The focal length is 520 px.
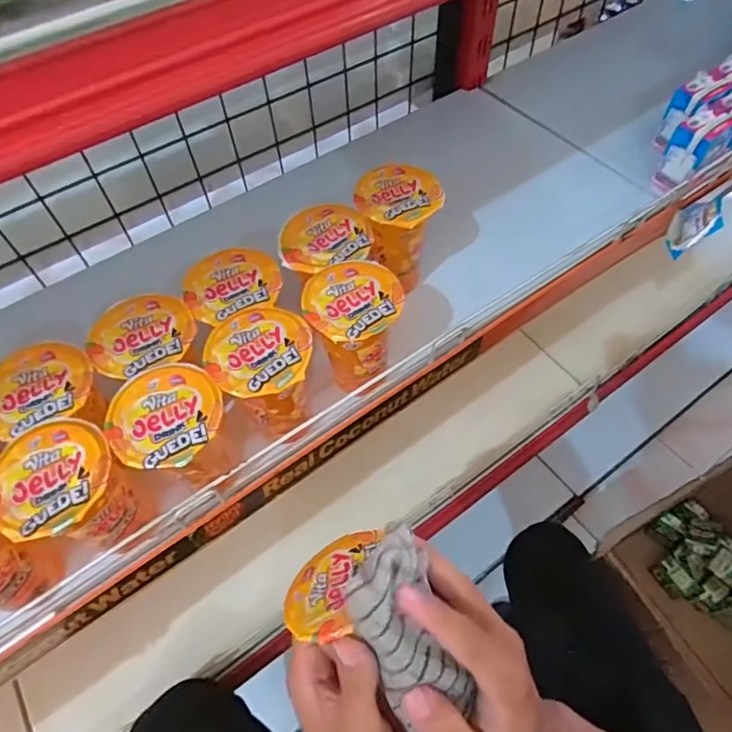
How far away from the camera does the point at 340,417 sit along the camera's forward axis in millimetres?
433

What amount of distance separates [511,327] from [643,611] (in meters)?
0.449

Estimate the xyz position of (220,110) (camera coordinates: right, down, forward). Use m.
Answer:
(-0.150, -0.264, 0.542)

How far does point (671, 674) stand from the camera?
2.093 ft

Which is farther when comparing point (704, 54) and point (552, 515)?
point (552, 515)

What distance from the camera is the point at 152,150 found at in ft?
1.746

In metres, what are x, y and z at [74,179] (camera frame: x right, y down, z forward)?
(-0.282, -0.180, 0.506)

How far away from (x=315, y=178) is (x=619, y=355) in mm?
569

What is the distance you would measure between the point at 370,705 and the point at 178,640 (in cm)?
54.8

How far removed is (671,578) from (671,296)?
565 mm

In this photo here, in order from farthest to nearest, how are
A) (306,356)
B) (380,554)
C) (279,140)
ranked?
(279,140), (306,356), (380,554)

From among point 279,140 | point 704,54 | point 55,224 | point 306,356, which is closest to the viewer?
point 306,356

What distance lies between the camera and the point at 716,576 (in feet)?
3.289

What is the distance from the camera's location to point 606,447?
3.502 feet

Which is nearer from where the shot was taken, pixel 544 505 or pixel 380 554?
pixel 380 554

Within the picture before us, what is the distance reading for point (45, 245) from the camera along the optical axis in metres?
0.536

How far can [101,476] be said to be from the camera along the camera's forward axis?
30.5cm

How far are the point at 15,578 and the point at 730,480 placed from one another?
3.835 feet

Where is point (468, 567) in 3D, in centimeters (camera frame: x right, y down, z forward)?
(19.5, 38.2, 99.3)

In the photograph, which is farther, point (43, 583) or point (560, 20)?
point (560, 20)

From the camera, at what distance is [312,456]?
0.433 metres

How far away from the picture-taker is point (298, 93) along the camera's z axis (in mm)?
586

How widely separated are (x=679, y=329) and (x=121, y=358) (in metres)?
0.958
